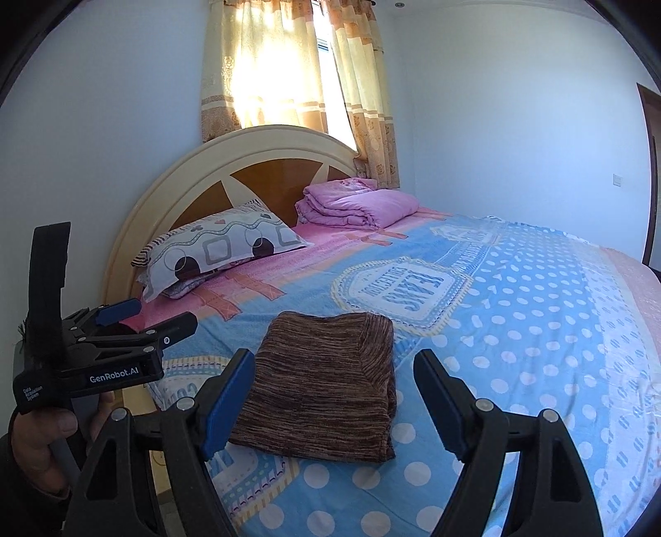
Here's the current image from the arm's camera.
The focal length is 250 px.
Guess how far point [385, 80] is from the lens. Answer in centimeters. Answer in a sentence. The camera is separated from point [385, 80] by 149.7 centimeters.
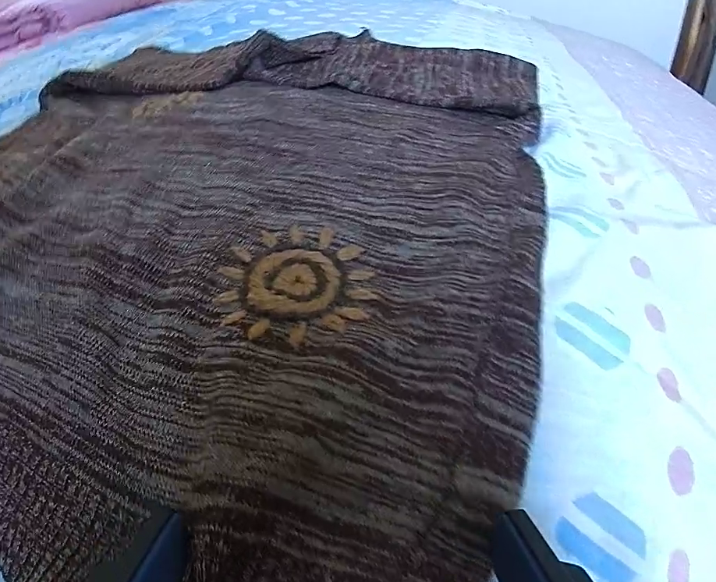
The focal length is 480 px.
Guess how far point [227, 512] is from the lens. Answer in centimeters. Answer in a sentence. The camera is separated from point [227, 512] by 10.9 centimeters.
